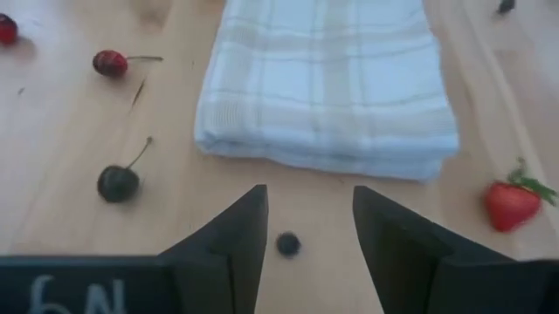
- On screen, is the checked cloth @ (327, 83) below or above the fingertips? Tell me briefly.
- The checked cloth @ (327, 83) appears above the fingertips in the image.
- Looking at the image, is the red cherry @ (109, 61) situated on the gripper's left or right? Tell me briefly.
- The red cherry @ (109, 61) lies to the gripper's left.
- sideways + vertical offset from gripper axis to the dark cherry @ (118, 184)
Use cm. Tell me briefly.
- Move the gripper 11.0cm left and 2.2cm down.
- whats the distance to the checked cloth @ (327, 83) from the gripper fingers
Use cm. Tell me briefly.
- Measured from the fingertips, the checked cloth is 11.6cm away.
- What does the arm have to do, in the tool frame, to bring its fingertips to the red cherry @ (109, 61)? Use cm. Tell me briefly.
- Shift 14.2cm left, 4.8cm up and 13.5cm forward.
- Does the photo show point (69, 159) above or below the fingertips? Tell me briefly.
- Point (69, 159) appears above the fingertips in the photo.
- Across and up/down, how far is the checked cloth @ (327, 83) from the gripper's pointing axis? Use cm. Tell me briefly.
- You'd move 2.3cm right and 3.4cm up.
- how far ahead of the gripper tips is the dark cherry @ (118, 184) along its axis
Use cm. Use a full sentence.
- The forward offset of the dark cherry @ (118, 184) from the gripper's fingertips along the gripper's axis is 6.2cm.
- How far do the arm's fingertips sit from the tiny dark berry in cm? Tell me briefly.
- Distance from the fingertips to the tiny dark berry: 8.1cm.
